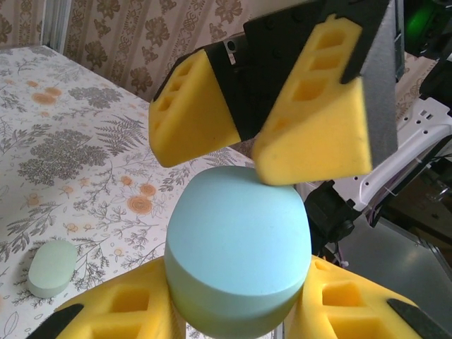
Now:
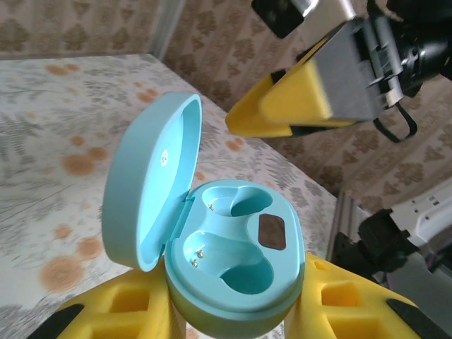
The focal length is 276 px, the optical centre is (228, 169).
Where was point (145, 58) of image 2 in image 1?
[39, 50]
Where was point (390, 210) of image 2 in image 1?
[332, 182]
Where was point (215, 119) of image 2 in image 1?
[138, 112]
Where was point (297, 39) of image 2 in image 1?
[214, 11]
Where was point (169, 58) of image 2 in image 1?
[71, 49]
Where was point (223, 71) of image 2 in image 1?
[138, 57]
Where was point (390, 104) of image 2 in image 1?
moved
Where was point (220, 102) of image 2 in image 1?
[141, 93]
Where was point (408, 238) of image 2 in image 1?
[353, 207]
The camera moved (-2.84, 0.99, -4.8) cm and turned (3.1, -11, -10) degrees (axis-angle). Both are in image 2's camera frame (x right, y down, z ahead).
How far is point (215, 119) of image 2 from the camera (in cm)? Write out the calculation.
In image 1: (138, 112)
Lens distortion: small
Without the rotation = (138, 112) rotated by (-3.1, 11, 10) degrees = (203, 120)
Disparity in x = 203 - 215 = -12 px
Pixels from centre = 203 - 228 = -25 px
Depth = (focal length * move right - pixels from centre * move ahead) / disparity = (276 * (-2.84) - (-25) * (-4.8)) / (-12) = (-783.84 - 120) / (-12) = -903.84 / (-12) = 75.3 cm
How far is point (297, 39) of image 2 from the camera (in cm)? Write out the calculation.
In image 1: (214, 11)
Lens distortion: small
Without the rotation = (214, 11) rotated by (-3.1, 11, 10) degrees = (293, 32)
Disparity in y = 32 - 39 = -7 px, too small to triangulate
Depth ~ 71.3 cm
